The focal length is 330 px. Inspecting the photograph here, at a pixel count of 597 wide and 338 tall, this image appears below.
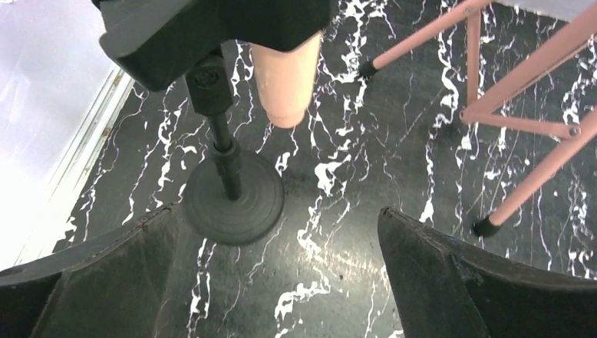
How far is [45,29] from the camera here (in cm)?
30.4

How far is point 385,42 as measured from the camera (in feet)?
1.530

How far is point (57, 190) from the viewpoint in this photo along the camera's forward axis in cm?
34.7

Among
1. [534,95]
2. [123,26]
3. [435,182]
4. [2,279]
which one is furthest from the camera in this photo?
[534,95]

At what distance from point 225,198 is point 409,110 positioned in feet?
0.847

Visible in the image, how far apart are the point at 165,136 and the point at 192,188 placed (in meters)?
0.076

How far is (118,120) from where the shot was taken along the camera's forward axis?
15.10 inches

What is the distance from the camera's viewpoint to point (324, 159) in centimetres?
39.8

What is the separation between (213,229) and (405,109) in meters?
0.281

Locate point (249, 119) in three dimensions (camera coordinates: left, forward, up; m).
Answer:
(0.060, 0.404, 0.061)

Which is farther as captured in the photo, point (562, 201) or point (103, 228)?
point (562, 201)

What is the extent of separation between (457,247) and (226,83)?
0.118 metres

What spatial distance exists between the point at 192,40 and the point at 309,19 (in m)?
0.042

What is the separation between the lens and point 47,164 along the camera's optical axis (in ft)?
1.152

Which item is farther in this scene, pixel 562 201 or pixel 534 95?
pixel 534 95

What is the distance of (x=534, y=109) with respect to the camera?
457 mm

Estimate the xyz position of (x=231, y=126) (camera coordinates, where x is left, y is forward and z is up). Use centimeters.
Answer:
(8.1, 39.8, 5.2)

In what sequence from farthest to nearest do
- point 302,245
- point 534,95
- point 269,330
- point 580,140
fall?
1. point 534,95
2. point 302,245
3. point 269,330
4. point 580,140

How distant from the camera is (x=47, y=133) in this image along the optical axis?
338 millimetres

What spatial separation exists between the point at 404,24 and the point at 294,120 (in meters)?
0.362

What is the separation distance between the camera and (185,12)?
0.105 meters

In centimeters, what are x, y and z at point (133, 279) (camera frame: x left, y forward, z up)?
(5.2, 10.1, -3.5)

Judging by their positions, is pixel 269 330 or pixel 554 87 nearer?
pixel 269 330
